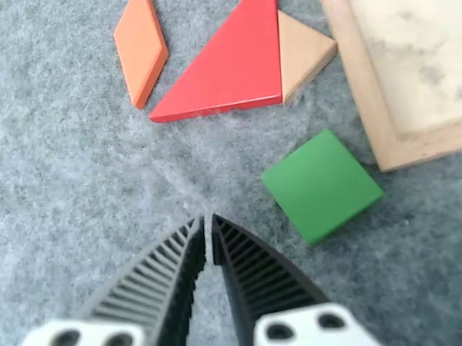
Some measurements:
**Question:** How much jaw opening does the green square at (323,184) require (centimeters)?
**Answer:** about 3.4 centimeters

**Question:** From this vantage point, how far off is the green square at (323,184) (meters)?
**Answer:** about 0.126 meters

